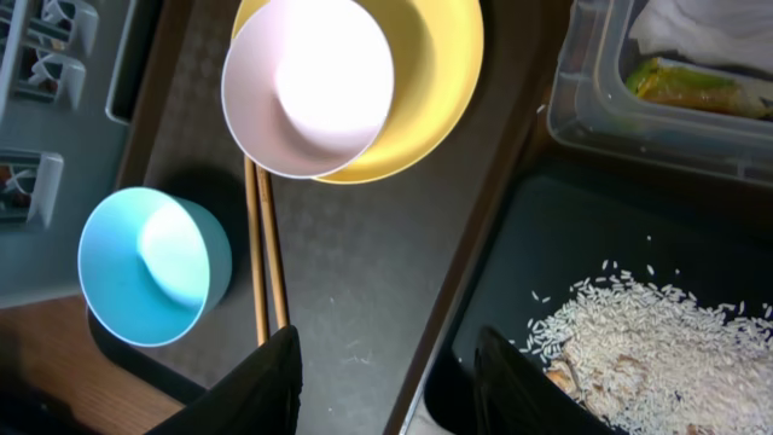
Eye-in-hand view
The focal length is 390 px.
fingertips nearer the yellow plate seen at (433, 28) or the light blue bowl seen at (153, 251) ... yellow plate
